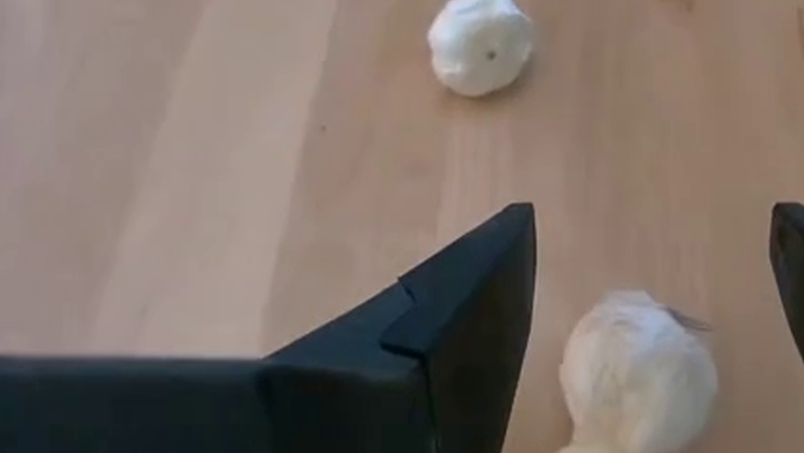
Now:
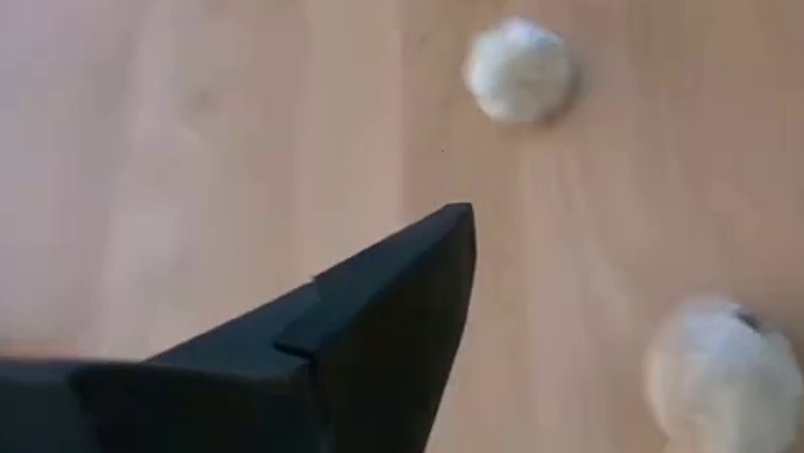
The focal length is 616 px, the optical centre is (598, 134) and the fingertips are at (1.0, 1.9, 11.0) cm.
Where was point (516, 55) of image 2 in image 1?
[493, 24]
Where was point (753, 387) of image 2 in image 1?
[682, 374]
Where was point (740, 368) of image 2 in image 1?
[673, 354]
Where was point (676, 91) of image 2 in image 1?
[618, 104]
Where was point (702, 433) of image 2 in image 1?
[629, 411]
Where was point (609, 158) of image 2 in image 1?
[546, 148]
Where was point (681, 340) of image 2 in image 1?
[617, 321]
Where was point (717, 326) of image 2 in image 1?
[650, 314]
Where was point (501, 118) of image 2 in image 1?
[451, 83]
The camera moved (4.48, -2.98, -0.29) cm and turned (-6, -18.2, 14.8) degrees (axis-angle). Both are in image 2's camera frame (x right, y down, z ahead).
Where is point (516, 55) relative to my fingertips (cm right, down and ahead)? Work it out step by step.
In image 1: (493, 24)
Lens distortion: small
Without the rotation = (493, 24) rotated by (6, 18.2, -14.8) degrees = (655, -37)
Parallax in x = 655 − 516 = 139 px
Pixels from centre = 655 − 598 = 57 px
Depth = (focal length × move right − pixels from centre × move ahead) / parallax = (616 × 4.48 − 57 × (-0.29)) / 139 = (2759.68 − (-16.53)) / 139 = 2776.21 / 139 = 20.0 cm
Right of the camera = (x − centre x) × depth / focal length = (516 − 598) × 20.0 / 616 = -2.7 cm
Down from the camera = (y − centre y) × depth / focal length = (55 − 134) × 20.0 / 616 = -2.6 cm
Offset = (right, down, depth) − fingertips = (-2.7, -2.6, 20.0) − (1.0, 1.9, 11.0) = (-3.7, -4.5, 9.0) cm
Would the fingertips close on that exact spot? no
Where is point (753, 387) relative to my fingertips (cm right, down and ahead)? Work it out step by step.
In image 1: (682, 374)
Lens distortion: small
Without the rotation = (682, 374) rotated by (6, 18.2, -14.8) degrees = (947, 268)
Parallax in x = 947 − 753 = 194 px
Pixels from centre = 947 − 598 = 349 px
Depth = (focal length × move right − pixels from centre × move ahead) / parallax = (616 × 4.48 − 349 × (-0.29)) / 194 = (2759.68 − (-101.21)) / 194 = 2860.89 / 194 = 14.7 cm
Right of the camera = (x − centre x) × depth / focal length = (753 − 598) × 14.7 / 616 = 3.7 cm
Down from the camera = (y − centre y) × depth / focal length = (387 − 134) × 14.7 / 616 = 6.0 cm
Offset = (right, down, depth) − fingertips = (3.7, 6.0, 14.7) − (1.0, 1.9, 11.0) = (2.7, 4.1, 3.7) cm
Would the fingertips close on that exact spot? no
